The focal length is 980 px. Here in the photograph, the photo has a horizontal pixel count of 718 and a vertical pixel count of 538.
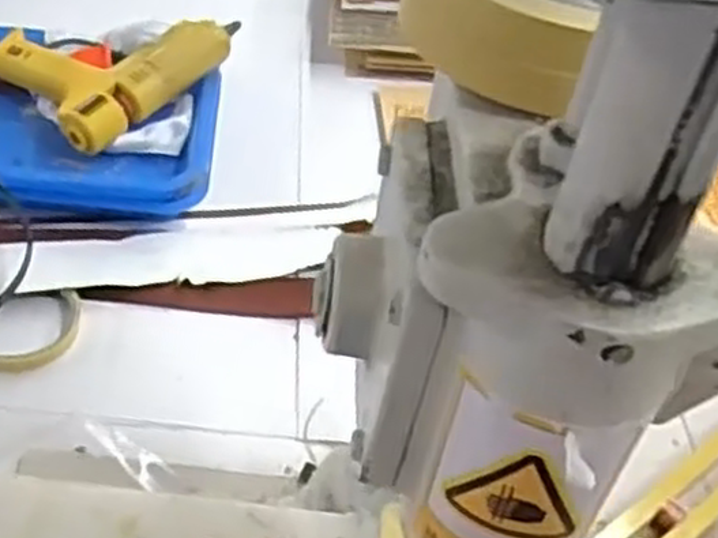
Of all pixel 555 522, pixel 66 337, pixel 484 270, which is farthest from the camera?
pixel 66 337

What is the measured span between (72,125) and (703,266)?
565 mm

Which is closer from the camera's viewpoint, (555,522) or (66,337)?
(555,522)

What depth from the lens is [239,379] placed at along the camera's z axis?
2.172 ft

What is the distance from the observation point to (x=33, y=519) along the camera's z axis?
18.81 inches

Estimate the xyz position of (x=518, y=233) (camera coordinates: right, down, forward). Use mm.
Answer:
(41, -10, 275)

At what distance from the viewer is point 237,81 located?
888mm

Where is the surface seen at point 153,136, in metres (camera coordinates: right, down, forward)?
(-0.163, -0.105, 0.758)

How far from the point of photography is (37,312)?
0.64 meters

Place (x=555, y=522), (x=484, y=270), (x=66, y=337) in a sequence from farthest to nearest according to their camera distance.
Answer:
(x=66, y=337)
(x=555, y=522)
(x=484, y=270)

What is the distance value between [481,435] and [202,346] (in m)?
0.40

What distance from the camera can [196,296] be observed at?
26.81 inches

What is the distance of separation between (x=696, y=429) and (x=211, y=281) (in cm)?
31.6

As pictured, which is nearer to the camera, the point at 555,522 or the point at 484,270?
the point at 484,270

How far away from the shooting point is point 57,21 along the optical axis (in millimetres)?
939

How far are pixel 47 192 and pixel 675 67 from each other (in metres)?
0.56

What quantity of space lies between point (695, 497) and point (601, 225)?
0.34 m

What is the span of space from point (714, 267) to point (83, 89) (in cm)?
57.8

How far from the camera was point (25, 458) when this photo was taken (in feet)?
1.85

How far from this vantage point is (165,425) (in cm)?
60.9

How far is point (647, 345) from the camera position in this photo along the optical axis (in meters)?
0.26

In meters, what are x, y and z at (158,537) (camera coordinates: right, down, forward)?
(-0.101, 0.135, 0.486)
